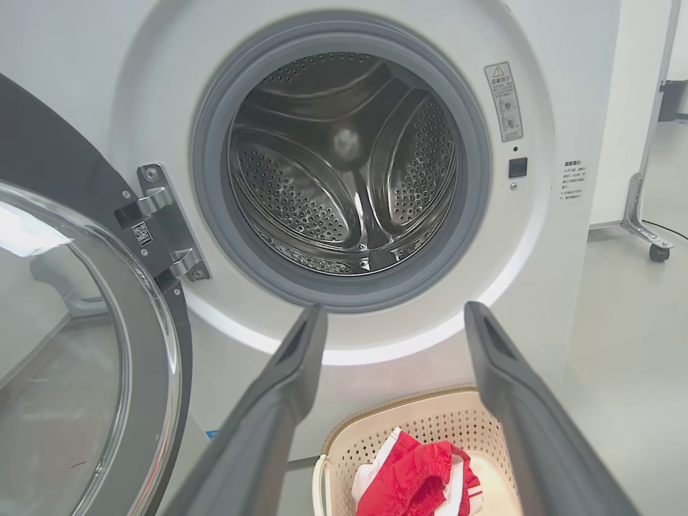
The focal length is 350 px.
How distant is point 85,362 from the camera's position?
275 millimetres

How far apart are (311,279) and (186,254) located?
0.488 ft

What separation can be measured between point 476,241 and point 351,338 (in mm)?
213

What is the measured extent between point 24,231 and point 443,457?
1.380 feet

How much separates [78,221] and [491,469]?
588 mm

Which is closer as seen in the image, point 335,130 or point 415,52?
point 415,52

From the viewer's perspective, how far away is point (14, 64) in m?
0.31

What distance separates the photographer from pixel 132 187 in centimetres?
37.6

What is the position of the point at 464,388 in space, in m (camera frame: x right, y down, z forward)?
(0.176, 0.193, 0.498)

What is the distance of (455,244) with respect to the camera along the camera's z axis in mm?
414

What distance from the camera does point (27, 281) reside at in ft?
0.75

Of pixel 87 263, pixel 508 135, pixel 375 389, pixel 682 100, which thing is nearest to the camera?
pixel 87 263

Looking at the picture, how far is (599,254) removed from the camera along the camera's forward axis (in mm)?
987

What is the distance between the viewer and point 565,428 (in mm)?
56

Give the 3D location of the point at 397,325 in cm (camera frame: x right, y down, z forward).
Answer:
(7.4, 9.4, 47.7)

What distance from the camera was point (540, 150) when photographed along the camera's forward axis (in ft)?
1.17

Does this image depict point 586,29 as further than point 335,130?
No

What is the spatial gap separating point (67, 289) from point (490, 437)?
1.740 ft

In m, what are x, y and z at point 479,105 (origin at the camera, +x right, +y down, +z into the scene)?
(0.139, -0.156, 0.342)

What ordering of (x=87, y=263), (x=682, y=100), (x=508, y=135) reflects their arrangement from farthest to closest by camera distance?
(x=682, y=100) > (x=508, y=135) > (x=87, y=263)

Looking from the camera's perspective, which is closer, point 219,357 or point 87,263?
point 87,263

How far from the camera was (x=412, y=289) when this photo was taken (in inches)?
17.44

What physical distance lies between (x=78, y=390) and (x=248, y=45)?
30.9cm
